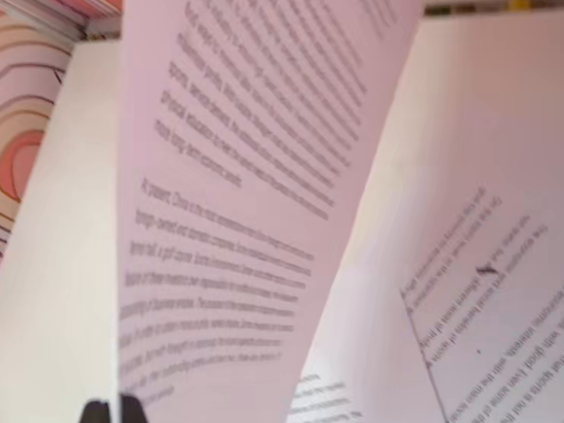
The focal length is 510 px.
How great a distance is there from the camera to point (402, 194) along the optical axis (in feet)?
0.980

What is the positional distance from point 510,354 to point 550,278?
1.29 inches

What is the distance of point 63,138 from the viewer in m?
0.546

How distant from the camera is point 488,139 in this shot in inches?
11.04

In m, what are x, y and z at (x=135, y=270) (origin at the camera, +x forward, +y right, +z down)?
(0.086, -0.025, 0.010)

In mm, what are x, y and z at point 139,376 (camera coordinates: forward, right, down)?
(94, -26, 28)

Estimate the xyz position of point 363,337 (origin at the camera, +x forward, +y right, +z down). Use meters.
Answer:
(0.293, 0.035, 0.057)

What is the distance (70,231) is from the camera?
486 mm

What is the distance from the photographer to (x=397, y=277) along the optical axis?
290 millimetres

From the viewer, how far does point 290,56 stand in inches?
5.01

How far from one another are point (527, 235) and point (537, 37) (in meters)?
0.086

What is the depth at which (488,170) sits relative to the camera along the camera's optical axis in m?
0.278

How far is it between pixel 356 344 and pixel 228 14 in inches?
8.76

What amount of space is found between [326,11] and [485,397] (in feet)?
0.586

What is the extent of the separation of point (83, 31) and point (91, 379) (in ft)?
1.345

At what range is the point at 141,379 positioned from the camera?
3.74 inches

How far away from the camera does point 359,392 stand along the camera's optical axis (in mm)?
289
